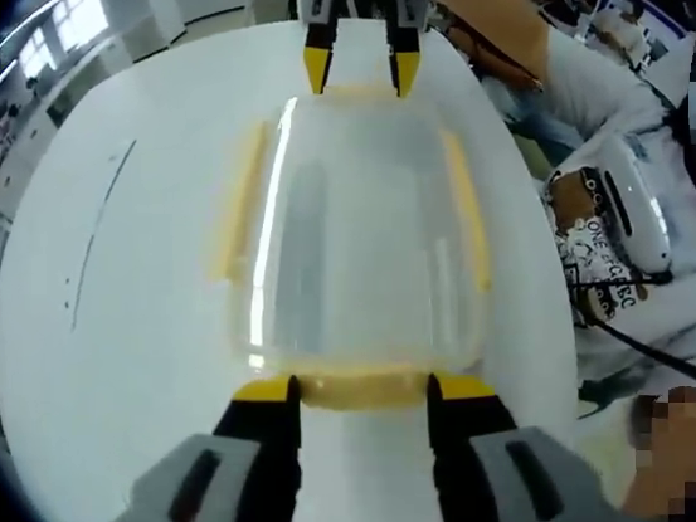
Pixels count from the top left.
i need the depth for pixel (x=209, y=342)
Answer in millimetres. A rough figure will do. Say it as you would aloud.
one hundred ninety-three millimetres
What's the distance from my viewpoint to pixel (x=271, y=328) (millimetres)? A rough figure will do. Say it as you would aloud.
one hundred ninety-eight millimetres
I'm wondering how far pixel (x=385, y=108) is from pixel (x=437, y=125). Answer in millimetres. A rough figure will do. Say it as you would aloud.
sixty-nine millimetres
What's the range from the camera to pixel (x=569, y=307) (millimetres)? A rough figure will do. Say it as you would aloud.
two hundred five millimetres
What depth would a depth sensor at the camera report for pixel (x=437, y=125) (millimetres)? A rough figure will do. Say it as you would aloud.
two hundred ninety millimetres
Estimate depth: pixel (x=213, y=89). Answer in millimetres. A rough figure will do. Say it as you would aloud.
three hundred twenty-seven millimetres
